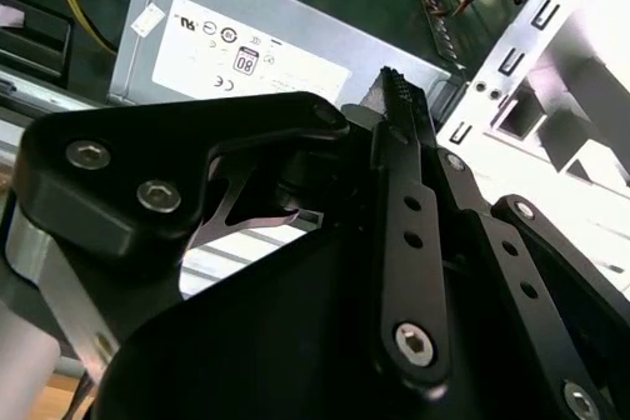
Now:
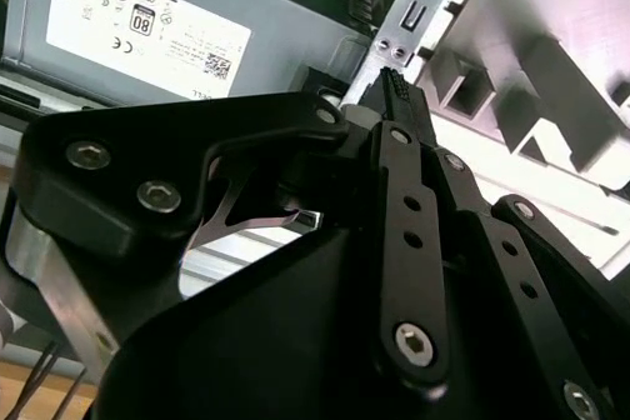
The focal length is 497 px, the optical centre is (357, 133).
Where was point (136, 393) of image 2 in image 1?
on the gripper
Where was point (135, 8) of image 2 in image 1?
[240, 49]
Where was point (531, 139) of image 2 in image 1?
[577, 158]
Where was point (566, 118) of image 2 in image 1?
[623, 143]
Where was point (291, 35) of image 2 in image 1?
hidden
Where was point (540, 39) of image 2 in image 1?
[587, 62]
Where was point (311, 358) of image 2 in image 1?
on the gripper
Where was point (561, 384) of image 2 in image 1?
on the gripper
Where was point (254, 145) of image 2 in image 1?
on the gripper
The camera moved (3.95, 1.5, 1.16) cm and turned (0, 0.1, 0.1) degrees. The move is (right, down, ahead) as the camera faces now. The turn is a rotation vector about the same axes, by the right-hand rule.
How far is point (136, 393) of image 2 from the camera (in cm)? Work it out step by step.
Match in image 1: it moves with the camera, so can't triangulate
Depth ≈ 5.2 cm
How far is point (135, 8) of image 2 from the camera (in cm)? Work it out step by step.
Match in image 1: (240, 49)
Lens distortion: small
Without the rotation = (240, 49) rotated by (0, -0.1, -0.1) degrees = (239, 49)
Disparity in x = 239 − 135 = 104 px
Pixels from centre = 239 − 357 = -118 px
Depth = (focal length × move right − pixels from centre × move ahead) ÷ disparity = (497 × 3.95 − (-118) × 1.16) ÷ 104 = (1963.15 − (-136.88)) ÷ 104 = 2100.03 ÷ 104 = 20.2 cm
